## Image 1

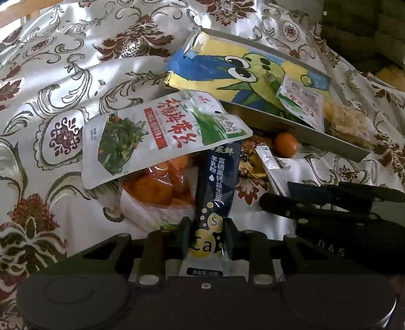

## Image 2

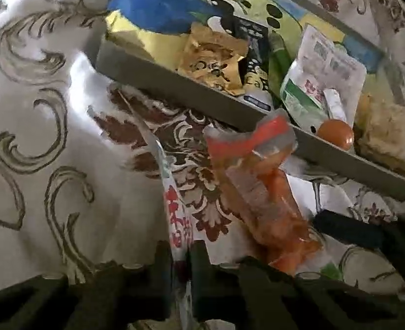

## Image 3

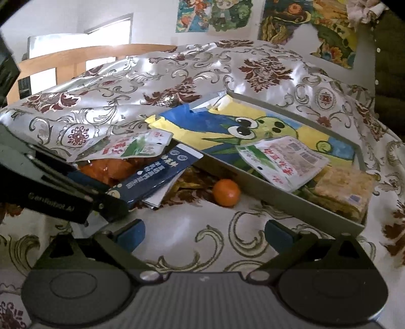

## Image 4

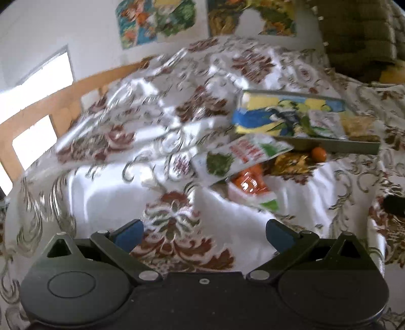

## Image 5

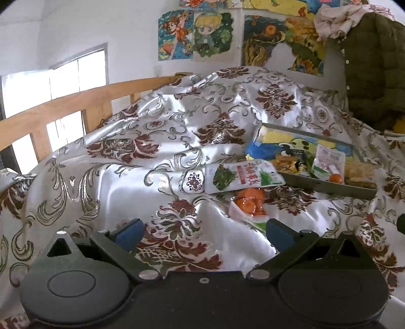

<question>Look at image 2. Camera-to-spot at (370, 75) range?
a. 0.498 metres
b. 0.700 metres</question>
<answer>a</answer>
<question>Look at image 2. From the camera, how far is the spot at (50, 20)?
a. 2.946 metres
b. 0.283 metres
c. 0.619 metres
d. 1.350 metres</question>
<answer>b</answer>
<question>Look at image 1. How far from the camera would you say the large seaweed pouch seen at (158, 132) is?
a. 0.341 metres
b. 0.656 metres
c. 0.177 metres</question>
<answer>c</answer>
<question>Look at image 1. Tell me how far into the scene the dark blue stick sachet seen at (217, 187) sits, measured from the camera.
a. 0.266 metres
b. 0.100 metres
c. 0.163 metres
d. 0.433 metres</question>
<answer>c</answer>
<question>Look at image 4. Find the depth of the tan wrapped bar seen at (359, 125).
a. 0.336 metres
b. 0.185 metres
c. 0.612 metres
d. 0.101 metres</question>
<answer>a</answer>
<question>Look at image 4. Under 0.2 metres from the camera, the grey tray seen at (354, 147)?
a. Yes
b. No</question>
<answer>b</answer>
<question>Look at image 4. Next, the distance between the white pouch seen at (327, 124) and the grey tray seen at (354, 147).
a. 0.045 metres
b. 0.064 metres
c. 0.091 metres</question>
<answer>c</answer>
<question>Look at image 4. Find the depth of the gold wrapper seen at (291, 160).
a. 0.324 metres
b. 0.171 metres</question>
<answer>a</answer>
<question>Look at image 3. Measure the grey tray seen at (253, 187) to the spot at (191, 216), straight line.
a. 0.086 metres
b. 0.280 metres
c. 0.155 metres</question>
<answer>a</answer>
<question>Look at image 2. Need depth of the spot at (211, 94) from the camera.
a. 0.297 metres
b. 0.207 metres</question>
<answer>a</answer>
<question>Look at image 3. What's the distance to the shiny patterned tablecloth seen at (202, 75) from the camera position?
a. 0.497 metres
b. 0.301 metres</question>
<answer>a</answer>
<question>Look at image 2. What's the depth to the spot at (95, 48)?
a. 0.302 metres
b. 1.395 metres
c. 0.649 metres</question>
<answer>a</answer>
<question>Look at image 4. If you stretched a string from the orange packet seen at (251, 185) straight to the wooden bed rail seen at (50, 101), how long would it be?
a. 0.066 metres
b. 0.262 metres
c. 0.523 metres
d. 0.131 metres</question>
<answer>c</answer>
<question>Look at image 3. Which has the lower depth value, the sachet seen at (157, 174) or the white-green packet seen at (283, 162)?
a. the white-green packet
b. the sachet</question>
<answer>b</answer>
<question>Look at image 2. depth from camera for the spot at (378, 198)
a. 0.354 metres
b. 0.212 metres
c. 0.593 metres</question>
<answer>a</answer>
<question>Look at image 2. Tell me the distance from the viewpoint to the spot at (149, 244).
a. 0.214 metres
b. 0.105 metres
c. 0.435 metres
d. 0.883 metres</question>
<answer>a</answer>
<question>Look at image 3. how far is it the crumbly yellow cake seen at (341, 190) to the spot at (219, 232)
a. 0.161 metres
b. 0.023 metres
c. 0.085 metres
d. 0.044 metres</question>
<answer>a</answer>
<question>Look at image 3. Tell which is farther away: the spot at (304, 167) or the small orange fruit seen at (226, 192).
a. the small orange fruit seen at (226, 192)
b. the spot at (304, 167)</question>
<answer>b</answer>
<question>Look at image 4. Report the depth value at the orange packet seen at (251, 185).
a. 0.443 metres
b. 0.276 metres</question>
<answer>b</answer>
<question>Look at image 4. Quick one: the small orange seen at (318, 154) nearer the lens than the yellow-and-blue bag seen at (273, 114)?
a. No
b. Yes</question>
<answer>b</answer>
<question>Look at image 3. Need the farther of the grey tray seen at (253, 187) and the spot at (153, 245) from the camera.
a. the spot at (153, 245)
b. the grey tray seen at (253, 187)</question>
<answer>b</answer>
